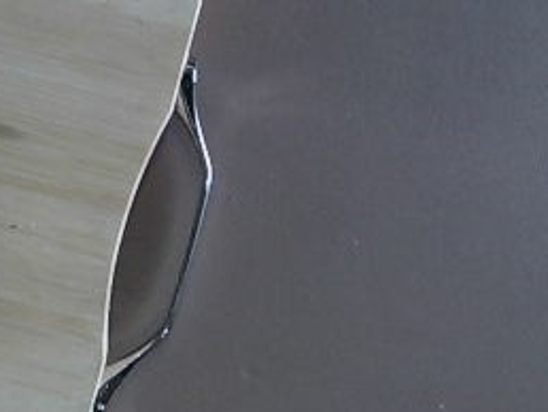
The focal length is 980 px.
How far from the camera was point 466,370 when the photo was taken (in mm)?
341

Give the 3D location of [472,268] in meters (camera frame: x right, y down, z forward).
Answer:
(0.064, 0.020, 0.336)

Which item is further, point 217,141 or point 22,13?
point 217,141

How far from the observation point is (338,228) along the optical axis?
1.072 ft

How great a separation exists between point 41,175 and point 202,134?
0.054 meters

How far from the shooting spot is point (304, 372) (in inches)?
13.10

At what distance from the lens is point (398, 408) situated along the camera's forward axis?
0.339 metres

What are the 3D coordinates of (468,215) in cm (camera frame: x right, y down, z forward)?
(6.3, 0.3, 33.3)

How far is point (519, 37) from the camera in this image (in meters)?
0.326

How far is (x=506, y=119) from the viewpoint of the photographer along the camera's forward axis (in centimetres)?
32.9

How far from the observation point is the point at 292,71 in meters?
0.316

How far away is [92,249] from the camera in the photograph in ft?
0.998

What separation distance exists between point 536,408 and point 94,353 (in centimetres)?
14.9

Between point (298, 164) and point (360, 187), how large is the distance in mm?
22

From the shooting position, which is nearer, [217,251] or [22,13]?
[22,13]

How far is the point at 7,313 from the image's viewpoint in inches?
11.92

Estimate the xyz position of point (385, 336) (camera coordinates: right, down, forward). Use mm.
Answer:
(36, 43, 335)

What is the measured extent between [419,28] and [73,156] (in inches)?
4.64

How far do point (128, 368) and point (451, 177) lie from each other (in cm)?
12.3

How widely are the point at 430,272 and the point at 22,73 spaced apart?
0.148m
